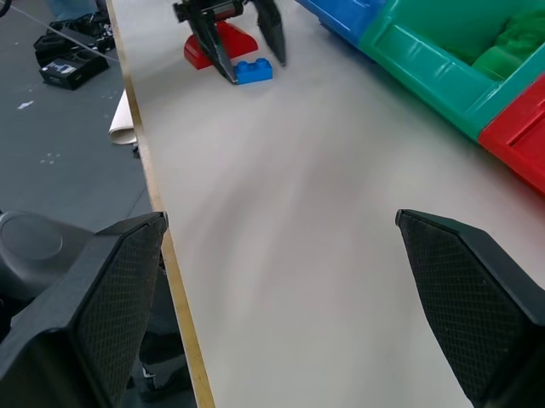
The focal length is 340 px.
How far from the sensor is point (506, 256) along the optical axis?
70mm

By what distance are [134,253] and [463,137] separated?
0.223 metres

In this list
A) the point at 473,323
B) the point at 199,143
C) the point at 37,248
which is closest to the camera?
the point at 473,323

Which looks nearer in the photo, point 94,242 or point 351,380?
point 94,242

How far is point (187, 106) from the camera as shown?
0.908ft

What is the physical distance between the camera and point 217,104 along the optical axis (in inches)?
10.88

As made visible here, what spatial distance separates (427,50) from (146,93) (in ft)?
0.732

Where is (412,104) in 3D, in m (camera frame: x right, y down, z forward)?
(0.108, -0.074, 0.250)

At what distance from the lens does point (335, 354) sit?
14.3 cm

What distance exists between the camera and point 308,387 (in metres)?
0.135

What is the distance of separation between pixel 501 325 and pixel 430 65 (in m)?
0.199

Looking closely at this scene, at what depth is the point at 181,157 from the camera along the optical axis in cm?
23.6

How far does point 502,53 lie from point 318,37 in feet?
0.555

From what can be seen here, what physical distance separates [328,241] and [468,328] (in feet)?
0.364

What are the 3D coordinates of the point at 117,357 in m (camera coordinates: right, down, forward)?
(-0.030, 0.031, 0.066)

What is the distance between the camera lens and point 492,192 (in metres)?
0.189

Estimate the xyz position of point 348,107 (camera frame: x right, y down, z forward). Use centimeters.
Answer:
(6.2, -7.4, 25.7)

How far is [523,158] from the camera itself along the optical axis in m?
0.173

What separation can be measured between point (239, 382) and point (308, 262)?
0.213ft

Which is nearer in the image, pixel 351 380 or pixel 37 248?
pixel 351 380

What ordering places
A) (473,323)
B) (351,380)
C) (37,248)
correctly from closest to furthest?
(473,323) → (351,380) → (37,248)

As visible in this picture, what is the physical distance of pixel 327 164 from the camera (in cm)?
21.9

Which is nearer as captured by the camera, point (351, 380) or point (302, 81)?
point (351, 380)
